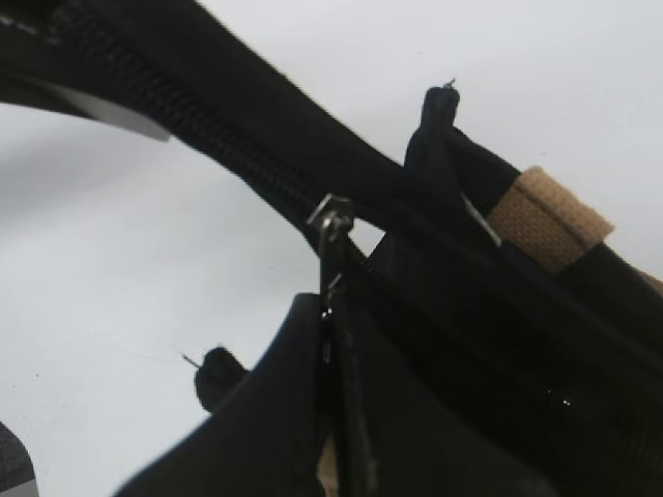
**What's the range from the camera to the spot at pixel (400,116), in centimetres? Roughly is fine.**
35 cm.

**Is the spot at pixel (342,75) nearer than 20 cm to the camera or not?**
No.

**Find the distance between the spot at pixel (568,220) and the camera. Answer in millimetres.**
133 mm.

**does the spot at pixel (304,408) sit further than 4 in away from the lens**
No.

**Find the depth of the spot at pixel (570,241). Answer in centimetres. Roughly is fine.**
14 cm.

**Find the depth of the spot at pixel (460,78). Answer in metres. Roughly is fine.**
0.36 m.

